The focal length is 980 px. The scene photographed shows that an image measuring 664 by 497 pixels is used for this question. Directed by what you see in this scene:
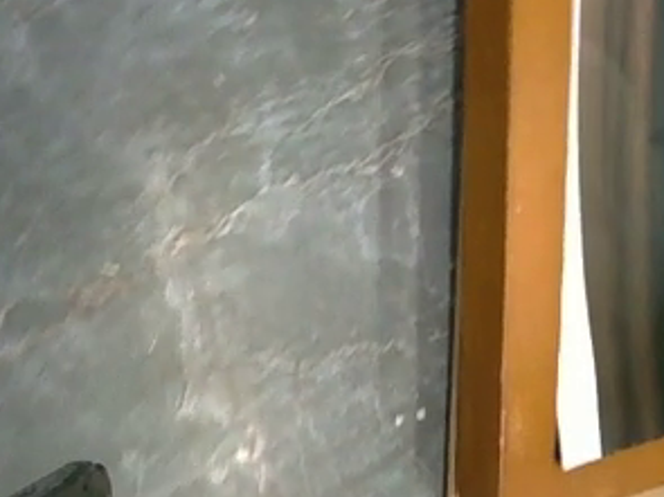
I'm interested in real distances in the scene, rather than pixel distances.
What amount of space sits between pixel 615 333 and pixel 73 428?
15.4cm

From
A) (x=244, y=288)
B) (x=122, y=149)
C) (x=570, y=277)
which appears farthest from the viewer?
(x=570, y=277)

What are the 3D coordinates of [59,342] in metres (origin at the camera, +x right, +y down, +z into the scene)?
(-0.063, 0.022, 0.230)

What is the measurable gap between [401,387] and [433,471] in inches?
1.25

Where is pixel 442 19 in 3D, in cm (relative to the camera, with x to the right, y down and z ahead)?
(2.9, -5.9, 26.0)

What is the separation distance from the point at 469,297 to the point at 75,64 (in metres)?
0.117

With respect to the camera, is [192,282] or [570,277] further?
[570,277]

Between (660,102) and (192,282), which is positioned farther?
(660,102)

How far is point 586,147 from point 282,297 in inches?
3.83

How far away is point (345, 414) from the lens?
271mm

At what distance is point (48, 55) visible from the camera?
0.218 m

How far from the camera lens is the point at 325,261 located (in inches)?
10.16

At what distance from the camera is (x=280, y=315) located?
0.839ft

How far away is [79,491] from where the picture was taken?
0.133 metres

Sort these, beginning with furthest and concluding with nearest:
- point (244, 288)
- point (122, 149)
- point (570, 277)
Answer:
point (570, 277) > point (244, 288) > point (122, 149)

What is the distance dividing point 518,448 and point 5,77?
159mm

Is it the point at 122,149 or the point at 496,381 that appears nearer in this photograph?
the point at 122,149

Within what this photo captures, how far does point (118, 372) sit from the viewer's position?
0.238 meters

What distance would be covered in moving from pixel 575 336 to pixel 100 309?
130 millimetres

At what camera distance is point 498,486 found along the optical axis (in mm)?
265

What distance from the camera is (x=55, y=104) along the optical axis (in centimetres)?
22.0

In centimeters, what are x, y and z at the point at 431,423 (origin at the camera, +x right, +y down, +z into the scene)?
(3.0, 5.3, 28.6)

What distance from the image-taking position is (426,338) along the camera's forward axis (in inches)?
10.95
